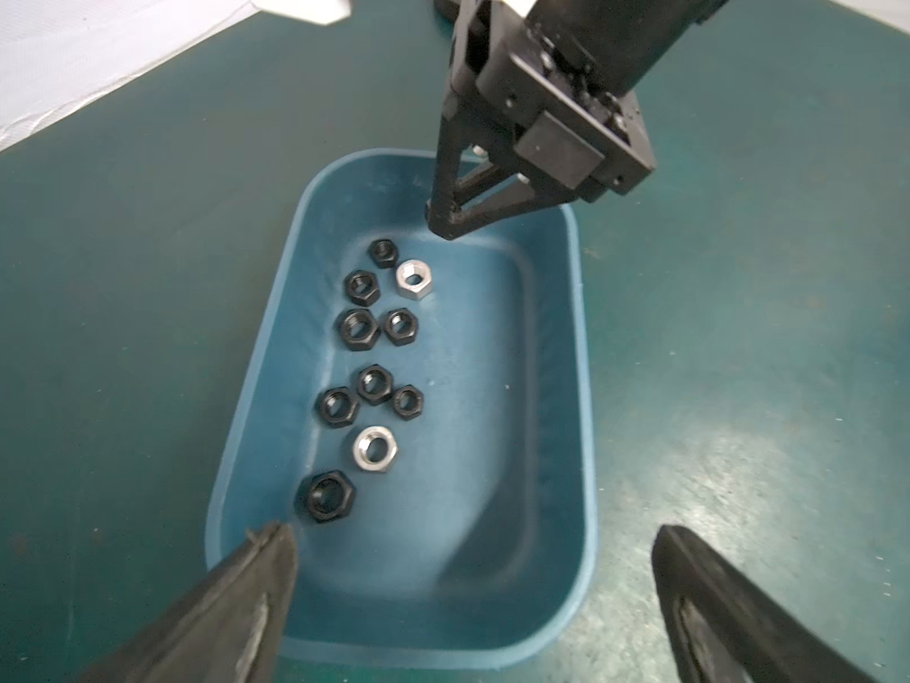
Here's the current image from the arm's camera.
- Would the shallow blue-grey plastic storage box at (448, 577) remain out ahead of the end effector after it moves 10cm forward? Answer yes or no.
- No.
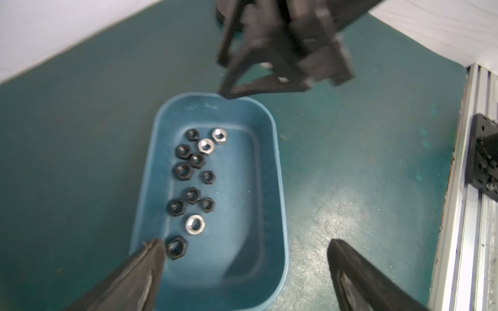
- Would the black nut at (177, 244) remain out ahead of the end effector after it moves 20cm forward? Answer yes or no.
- No.
